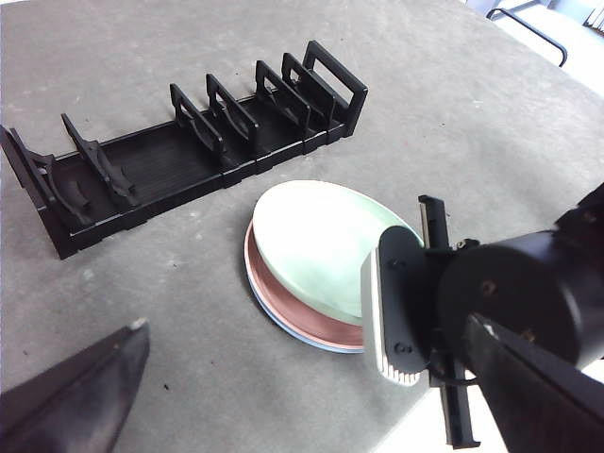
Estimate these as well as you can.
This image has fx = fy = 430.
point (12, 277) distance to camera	0.41 m
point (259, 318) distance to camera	0.43 m
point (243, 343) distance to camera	0.41 m
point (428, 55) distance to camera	0.80 m
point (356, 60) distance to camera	0.74 m
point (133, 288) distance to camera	0.42 m
